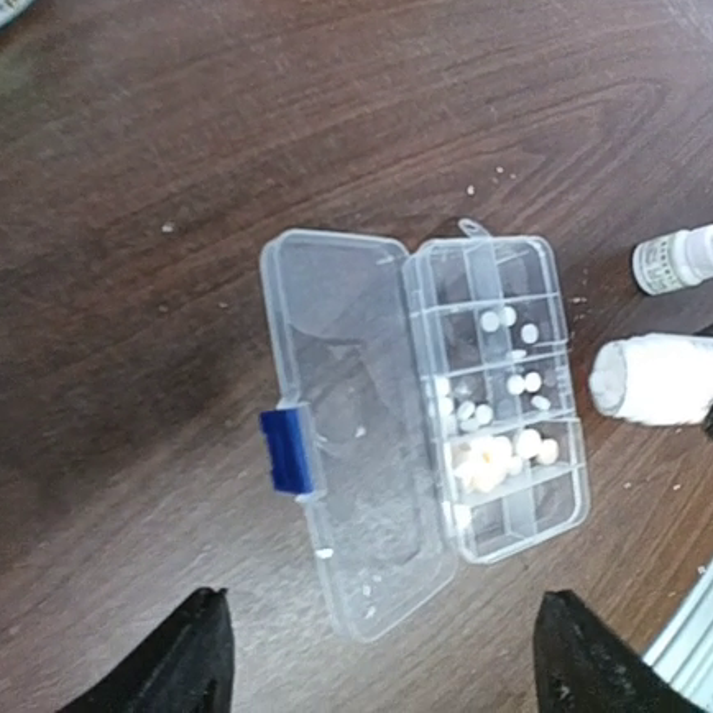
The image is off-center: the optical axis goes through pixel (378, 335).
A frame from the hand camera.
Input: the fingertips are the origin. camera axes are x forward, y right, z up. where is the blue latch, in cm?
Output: (6.1, -2.8, 2.8)
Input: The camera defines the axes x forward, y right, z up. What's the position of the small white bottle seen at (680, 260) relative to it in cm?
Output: (25.0, 15.2, 3.8)
